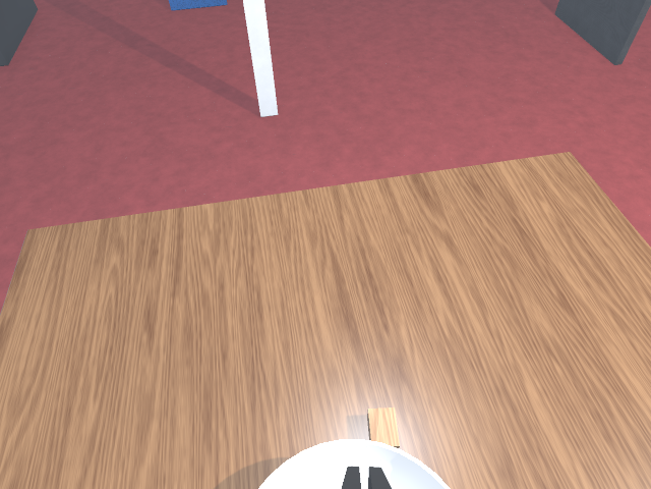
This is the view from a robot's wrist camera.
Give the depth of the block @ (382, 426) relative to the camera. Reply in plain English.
The camera's distance to the block @ (382, 426) comes out to 39.1 cm.

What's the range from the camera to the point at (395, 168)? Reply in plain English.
The z-distance from the camera to the point at (395, 168) is 186.4 cm.

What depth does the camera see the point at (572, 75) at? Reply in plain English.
The point at (572, 75) has a depth from the camera of 228.5 cm.

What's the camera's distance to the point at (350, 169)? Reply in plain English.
The distance between the lens and the point at (350, 169) is 186.7 cm.

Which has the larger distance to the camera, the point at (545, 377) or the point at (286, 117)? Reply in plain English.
As for the point at (545, 377) and the point at (286, 117), the farther away is the point at (286, 117).

